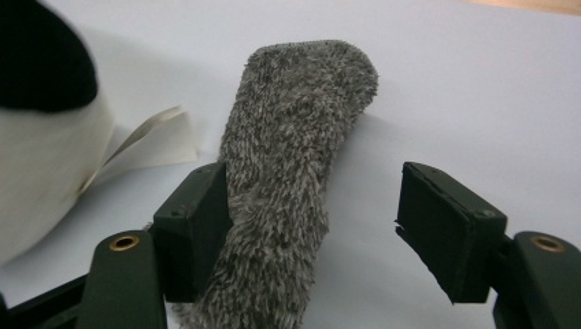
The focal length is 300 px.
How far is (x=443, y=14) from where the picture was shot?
23.8 centimetres

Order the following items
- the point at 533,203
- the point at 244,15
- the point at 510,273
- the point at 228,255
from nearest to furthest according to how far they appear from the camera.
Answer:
the point at 510,273, the point at 228,255, the point at 533,203, the point at 244,15

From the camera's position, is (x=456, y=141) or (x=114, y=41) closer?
(x=456, y=141)

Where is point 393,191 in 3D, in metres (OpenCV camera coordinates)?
(0.058, 0.015, 0.165)

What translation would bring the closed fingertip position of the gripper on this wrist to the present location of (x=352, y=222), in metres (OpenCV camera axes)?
(0.025, 0.025, 0.047)

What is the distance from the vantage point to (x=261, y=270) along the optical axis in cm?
8.8

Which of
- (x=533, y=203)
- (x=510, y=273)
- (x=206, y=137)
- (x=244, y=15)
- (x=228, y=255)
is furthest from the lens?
(x=244, y=15)

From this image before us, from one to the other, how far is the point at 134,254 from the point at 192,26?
0.873ft

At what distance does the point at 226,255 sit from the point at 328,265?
0.075m

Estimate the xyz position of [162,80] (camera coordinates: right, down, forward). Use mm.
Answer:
(-103, -68, 240)

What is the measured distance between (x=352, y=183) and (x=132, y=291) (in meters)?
0.135

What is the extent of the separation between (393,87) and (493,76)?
6.6 centimetres

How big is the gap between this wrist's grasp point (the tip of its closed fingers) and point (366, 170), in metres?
0.071

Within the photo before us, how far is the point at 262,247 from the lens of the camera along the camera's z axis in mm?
91

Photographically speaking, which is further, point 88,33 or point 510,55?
point 88,33

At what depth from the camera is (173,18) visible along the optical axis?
28.7cm

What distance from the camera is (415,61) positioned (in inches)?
8.44

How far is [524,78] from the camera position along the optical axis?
19.3cm

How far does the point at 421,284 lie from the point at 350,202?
0.052 metres

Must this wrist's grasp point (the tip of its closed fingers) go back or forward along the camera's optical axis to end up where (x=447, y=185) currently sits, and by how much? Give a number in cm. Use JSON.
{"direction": "back", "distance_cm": 3.1}

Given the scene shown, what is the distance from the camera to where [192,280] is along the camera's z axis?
0.068 m

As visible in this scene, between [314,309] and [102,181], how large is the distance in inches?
6.16

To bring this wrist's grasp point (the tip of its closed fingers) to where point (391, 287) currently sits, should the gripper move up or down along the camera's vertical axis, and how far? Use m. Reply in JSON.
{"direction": "down", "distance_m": 0.052}

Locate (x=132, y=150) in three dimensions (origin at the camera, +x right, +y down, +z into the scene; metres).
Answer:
(-0.103, -0.009, 0.195)

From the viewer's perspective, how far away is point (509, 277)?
0.205ft

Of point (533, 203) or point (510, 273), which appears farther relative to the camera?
point (533, 203)

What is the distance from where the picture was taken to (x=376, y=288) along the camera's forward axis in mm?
142
